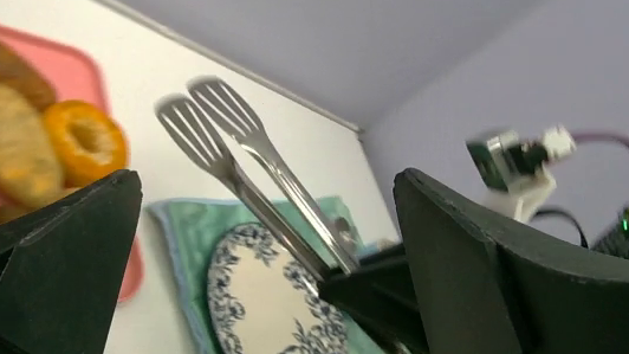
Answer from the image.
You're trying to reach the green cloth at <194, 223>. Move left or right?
Left, I think.
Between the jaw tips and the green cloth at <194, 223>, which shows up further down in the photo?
The green cloth at <194, 223> is further down in the photo.
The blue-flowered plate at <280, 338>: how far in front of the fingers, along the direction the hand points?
6.1 cm or so.
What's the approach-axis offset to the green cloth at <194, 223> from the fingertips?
Still 15.8 cm.
